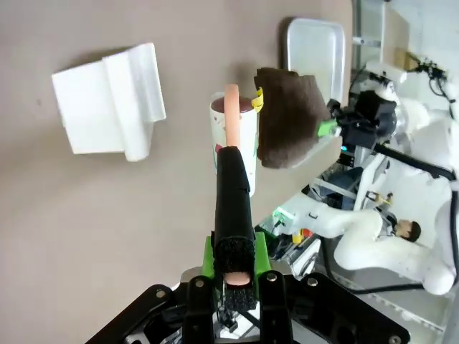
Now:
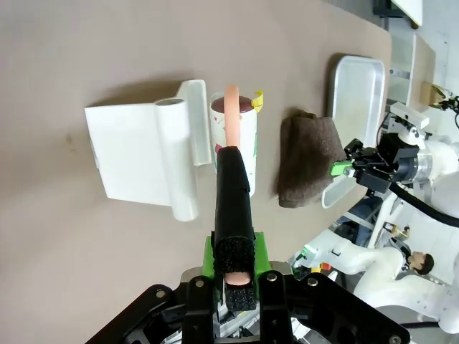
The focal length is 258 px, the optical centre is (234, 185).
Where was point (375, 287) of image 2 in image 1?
[355, 249]
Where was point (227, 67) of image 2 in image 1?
[176, 32]
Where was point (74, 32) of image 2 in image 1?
[41, 14]
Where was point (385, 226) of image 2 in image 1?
[368, 195]
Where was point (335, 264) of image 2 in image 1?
[314, 228]
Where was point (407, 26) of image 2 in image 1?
out of view
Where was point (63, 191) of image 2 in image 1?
[35, 150]
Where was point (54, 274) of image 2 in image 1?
[31, 231]
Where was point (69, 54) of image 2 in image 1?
[37, 32]
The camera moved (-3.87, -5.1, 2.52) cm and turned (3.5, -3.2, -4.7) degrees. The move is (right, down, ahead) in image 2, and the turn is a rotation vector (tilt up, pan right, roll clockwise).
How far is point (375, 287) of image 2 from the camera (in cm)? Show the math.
Match in image 1: (355, 249)
Lens distortion: too large to triangulate
Depth by eye ≈ 73.0 cm
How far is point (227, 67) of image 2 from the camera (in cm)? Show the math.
Match in image 1: (176, 32)
Lens distortion: too large to triangulate
Depth by eye ≈ 30.9 cm
